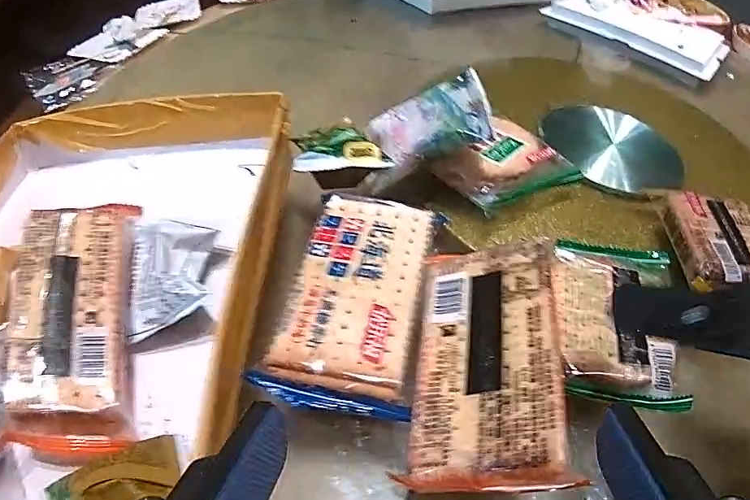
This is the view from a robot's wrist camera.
<question>Viewed in portrait after a clockwise quarter-turn, does the yellow-rimmed box at (253, 245) lie toward the bottom or top?</question>
<answer>Top</answer>
<question>Would the orange-edged pack at (488, 366) need a longer hook than the silver disc to pull it in to the camera?</question>
<answer>No</answer>
<question>From which side should air be blown at the silver disc to move it away from the photo's middle, left or right?</question>
<answer>Left</answer>
<question>If someone accidentally deleted half the image and the orange-edged pack at (488, 366) survived, which half went, left or right?</question>
<answer>Left</answer>
<question>Trimming a strip off just one side edge, which side, left or right, would you crop to cut out the orange-edged pack at (488, 366) but keep the silver disc?</question>
<answer>Left</answer>
<question>When rendering a z-buffer whose values increase with distance from the camera, which has the larger value, the orange-edged pack at (488, 366) or the silver disc?</question>
<answer>The silver disc</answer>
